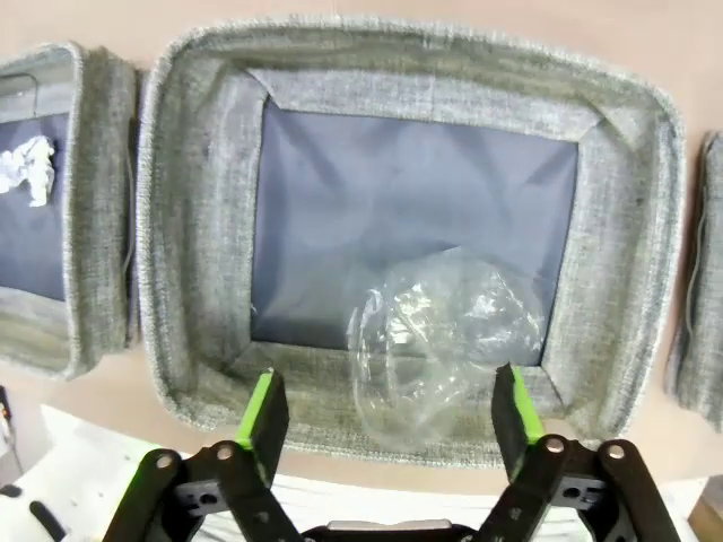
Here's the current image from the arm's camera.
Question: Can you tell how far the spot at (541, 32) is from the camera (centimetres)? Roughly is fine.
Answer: Estimated at 23 centimetres.

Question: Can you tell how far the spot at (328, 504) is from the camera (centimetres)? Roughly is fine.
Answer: Estimated at 47 centimetres.

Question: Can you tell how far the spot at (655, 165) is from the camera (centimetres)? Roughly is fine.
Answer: Estimated at 19 centimetres.

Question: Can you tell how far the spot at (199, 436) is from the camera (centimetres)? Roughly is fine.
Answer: Estimated at 30 centimetres.

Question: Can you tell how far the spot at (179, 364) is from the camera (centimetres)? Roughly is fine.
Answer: Estimated at 23 centimetres.

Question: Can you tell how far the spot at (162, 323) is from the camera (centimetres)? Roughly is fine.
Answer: Estimated at 21 centimetres.

